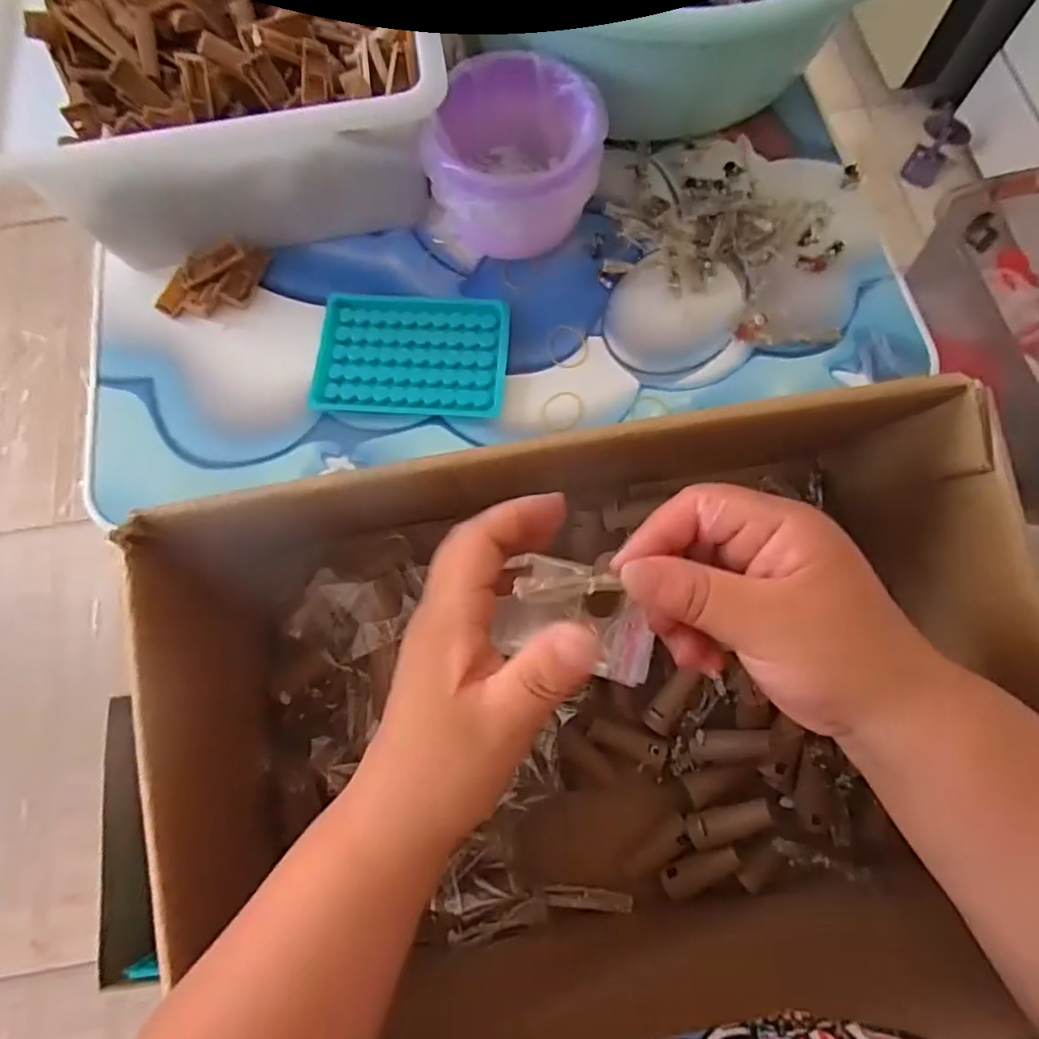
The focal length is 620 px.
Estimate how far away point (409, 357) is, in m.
0.440
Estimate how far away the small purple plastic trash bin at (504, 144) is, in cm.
42.7
